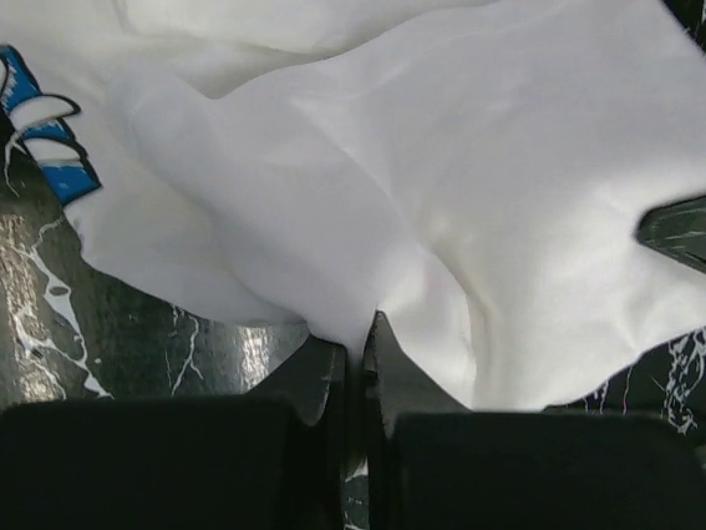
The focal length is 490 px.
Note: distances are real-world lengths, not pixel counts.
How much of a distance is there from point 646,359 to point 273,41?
14.89 inches

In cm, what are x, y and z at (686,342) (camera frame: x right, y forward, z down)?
(29.1, 41.2, 6.7)

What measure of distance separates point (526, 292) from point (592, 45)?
98mm

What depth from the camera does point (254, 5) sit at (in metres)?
0.213

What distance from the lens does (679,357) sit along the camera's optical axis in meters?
0.412

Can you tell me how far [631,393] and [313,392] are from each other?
0.401 metres

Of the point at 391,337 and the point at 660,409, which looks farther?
the point at 660,409

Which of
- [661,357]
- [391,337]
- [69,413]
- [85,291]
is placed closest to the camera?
[69,413]

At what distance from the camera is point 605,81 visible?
172mm

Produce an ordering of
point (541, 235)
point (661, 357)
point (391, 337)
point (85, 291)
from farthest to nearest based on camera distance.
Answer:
point (661, 357) → point (85, 291) → point (541, 235) → point (391, 337)

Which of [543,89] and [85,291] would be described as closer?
[543,89]

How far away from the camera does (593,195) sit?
6.55 inches

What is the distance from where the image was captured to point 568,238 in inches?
6.53

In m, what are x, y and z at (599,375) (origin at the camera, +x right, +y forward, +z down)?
(0.088, 0.171, 0.040)

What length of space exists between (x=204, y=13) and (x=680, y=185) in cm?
19.7

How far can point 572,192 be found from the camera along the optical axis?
0.167m

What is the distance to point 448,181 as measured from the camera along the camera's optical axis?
174mm

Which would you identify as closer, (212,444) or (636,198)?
(212,444)

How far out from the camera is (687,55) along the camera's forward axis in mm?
169

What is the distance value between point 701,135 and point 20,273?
27.7cm

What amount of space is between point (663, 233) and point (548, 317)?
0.045 meters

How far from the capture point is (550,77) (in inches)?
6.98

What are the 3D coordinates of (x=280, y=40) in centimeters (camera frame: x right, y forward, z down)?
(-3.2, 21.6, -10.0)
